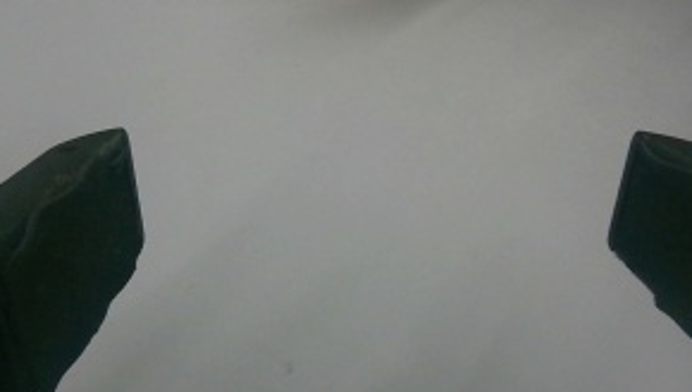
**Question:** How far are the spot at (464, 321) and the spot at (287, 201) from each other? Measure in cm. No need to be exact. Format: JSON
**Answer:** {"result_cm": 8}

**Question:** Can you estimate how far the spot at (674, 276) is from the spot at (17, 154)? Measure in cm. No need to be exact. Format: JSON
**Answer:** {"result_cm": 23}

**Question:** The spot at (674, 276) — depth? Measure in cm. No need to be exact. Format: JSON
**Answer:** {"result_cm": 8}

